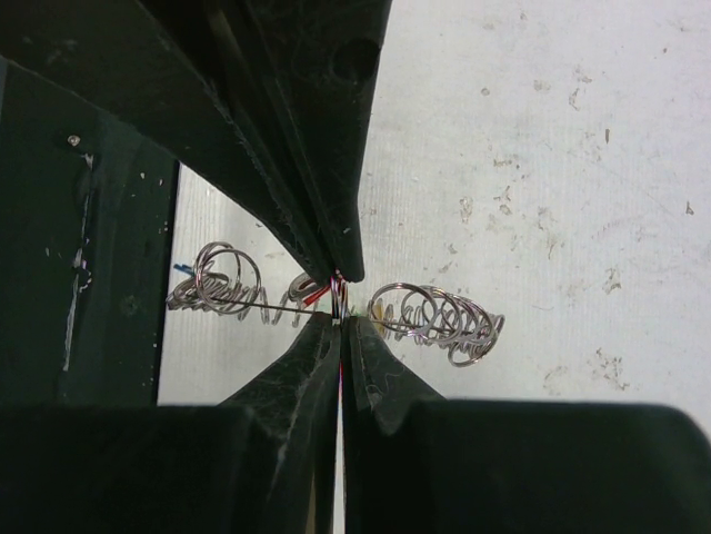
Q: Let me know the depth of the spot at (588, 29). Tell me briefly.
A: About 41.6 cm from the camera.
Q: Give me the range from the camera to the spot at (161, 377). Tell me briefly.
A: 35.3 cm or so.
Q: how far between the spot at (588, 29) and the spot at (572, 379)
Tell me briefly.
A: Around 29.8 cm.
